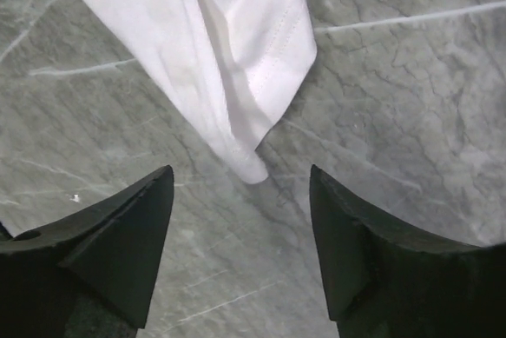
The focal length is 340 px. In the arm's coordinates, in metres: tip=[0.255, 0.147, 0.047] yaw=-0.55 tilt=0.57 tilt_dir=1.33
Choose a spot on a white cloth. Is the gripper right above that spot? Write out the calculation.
White cloth: pixel (205, 4)
Where the gripper would land: (250, 154)
Offset right in the image ≈ -0.024 m
Offset up in the image ≈ 0.072 m
Image right, in the arm's axes = (cos(yaw), sin(yaw)) = (cos(-0.55), sin(-0.55)) = (0.853, -0.523)
Image up, in the arm's axes = (-sin(yaw), cos(yaw)) = (0.523, 0.853)
Move = offset right * image right + offset up * image up = -0.024 * (0.853, -0.523) + 0.072 * (0.523, 0.853) = (0.017, 0.074) m
New position = tip + move = (0.255, 0.147) + (0.017, 0.074) = (0.272, 0.221) m
Distance to move = sqrt(0.017^2 + 0.074^2) = 0.076 m
Lined up (within 0.02 m)? 0.076 >= 0.02, so no
